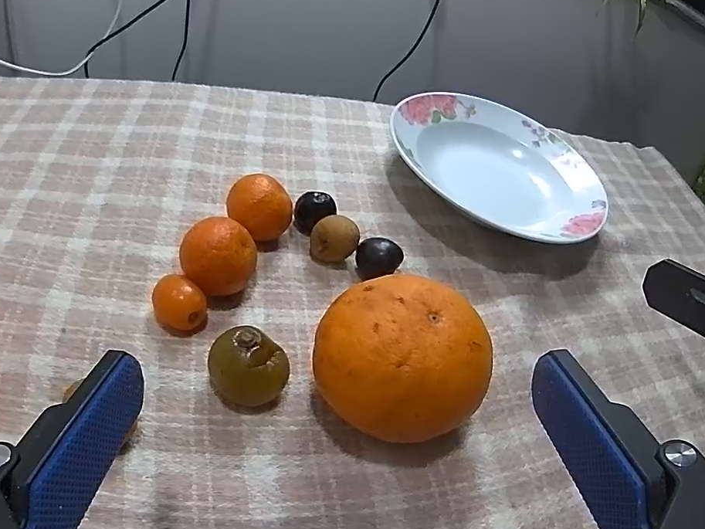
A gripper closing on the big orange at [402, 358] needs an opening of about 2.7 inches.
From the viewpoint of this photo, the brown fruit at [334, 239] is 9.8 inches away.
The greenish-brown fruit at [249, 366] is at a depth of 6.8 inches.
